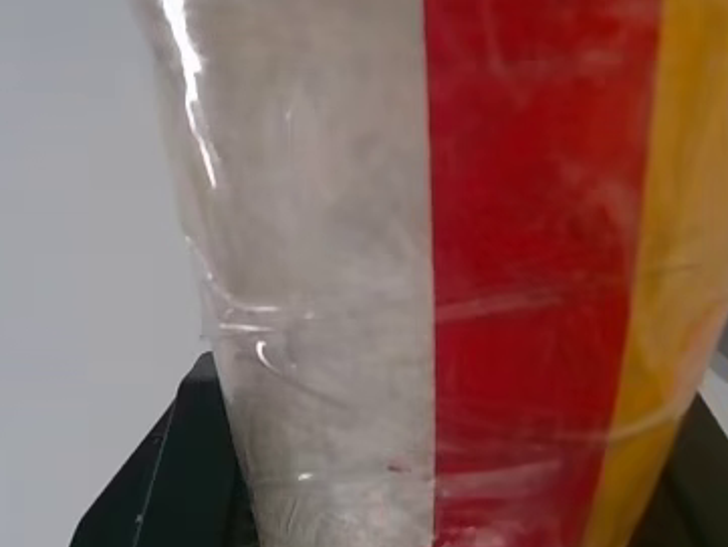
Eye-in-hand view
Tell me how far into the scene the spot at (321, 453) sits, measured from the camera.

64 mm

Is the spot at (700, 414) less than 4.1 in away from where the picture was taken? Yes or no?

yes

